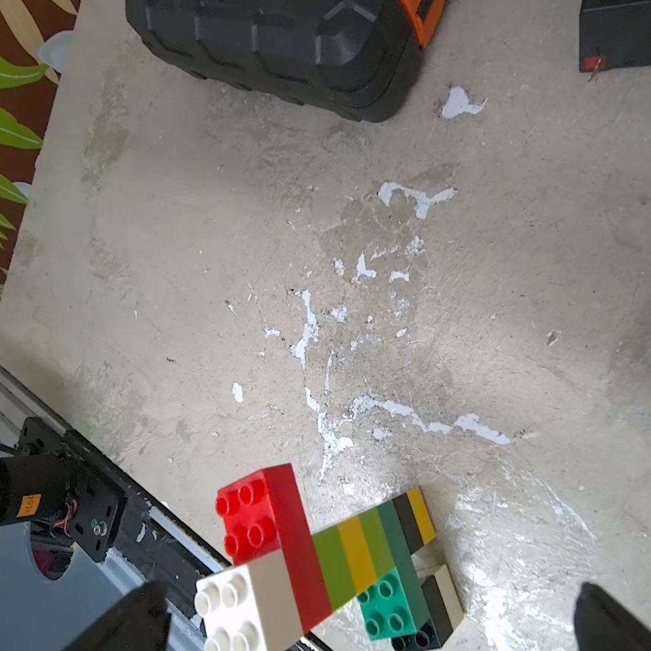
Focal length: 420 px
Operator: To centre the small black box located at column 636, row 32 in view, should the wrist camera pan right or left?
[a] right
[b] left
Robot: [a]
Operator: If the small black box located at column 636, row 32 were pushed directly away from the centre of the photo, which way would it move in the image, right or left?
[a] left
[b] right
Robot: [b]
